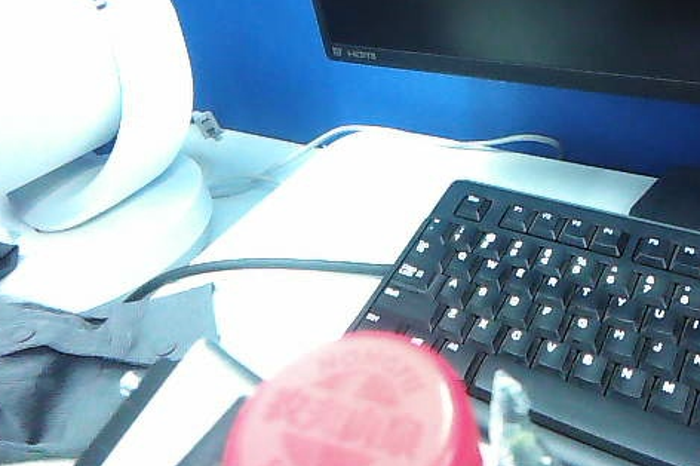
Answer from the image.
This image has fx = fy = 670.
Along the viewing direction, how far away is the white fan seen at <58, 80>? (in m) Answer in a sentence.
Answer:
The camera is 0.437 m from the white fan seen at <58, 80>.
